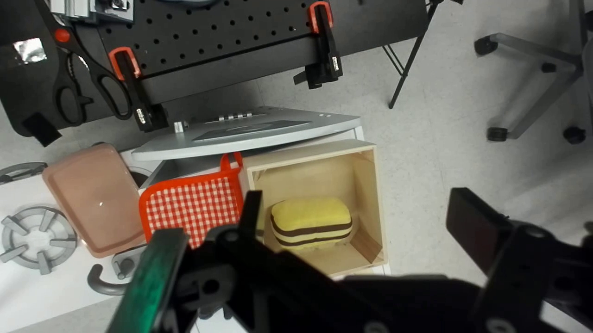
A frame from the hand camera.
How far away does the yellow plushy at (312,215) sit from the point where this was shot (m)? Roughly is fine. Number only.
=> 0.35
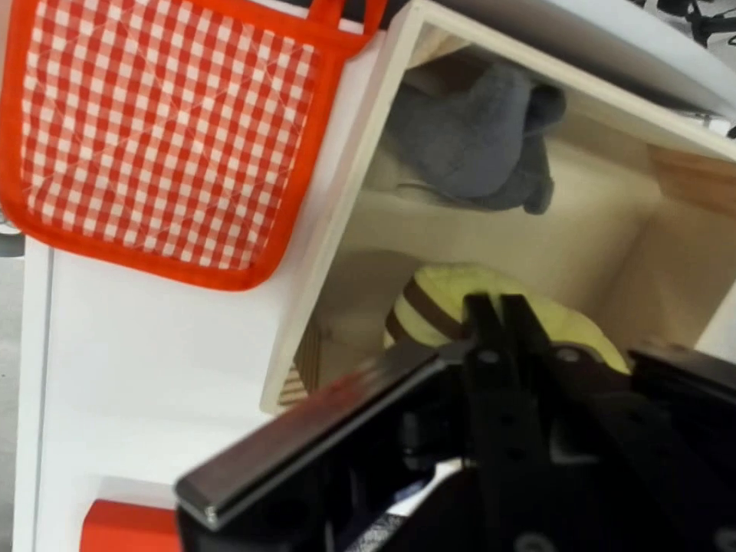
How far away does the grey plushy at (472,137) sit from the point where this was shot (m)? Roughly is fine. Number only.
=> 0.16
